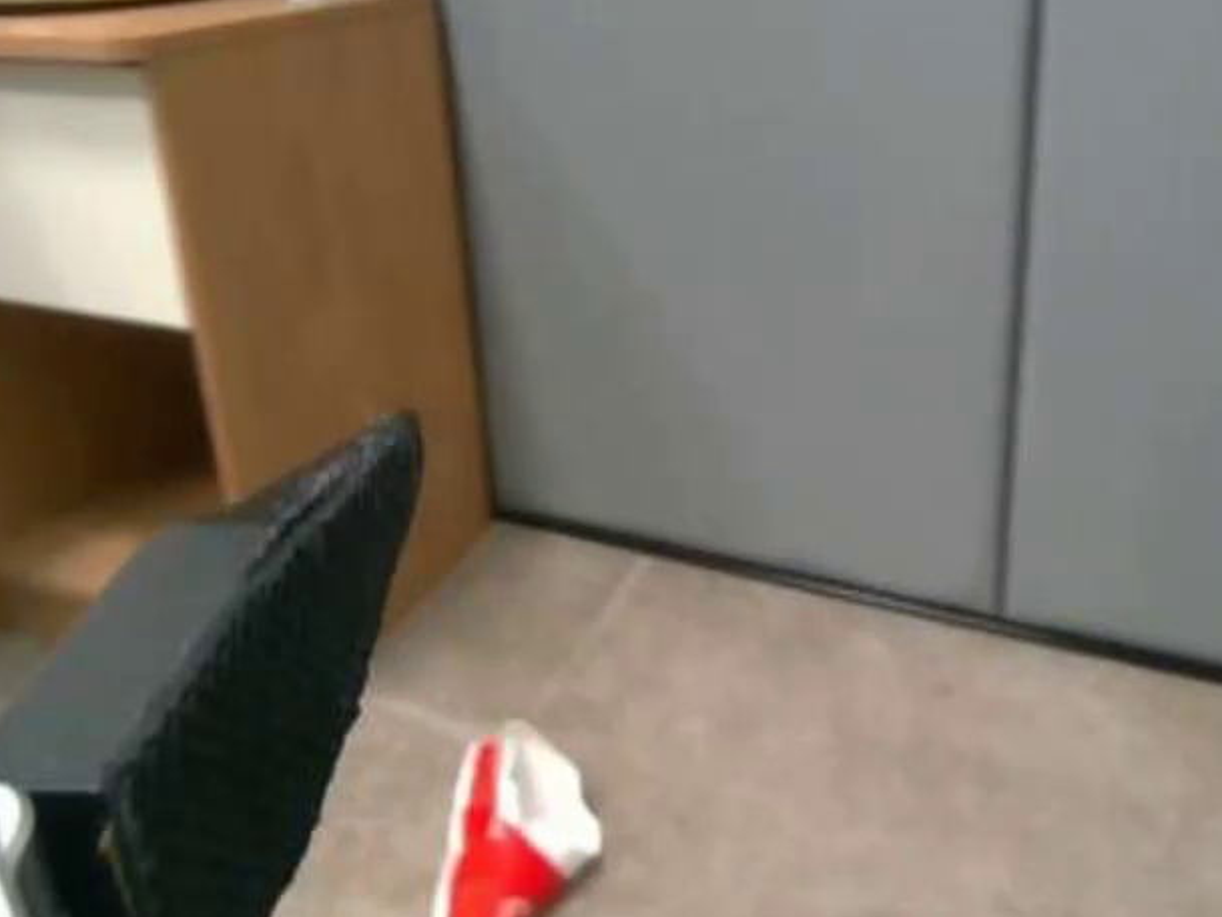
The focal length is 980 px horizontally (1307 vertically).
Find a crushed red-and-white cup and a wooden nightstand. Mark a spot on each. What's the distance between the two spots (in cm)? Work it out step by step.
Crushed red-and-white cup: pixel (512, 843), depth ≈ 70.1 cm
Wooden nightstand: pixel (139, 207), depth ≈ 72.1 cm
Offset across the image ≈ 44.8 cm
Depth offset = 72.1 − 70.1 = 2.0 cm
Distance = √(offset across the image² + depth offset²) = √(44.8² + 2.0²) = 44.8 cm
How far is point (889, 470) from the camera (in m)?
0.930
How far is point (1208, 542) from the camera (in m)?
0.835
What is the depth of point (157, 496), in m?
1.046
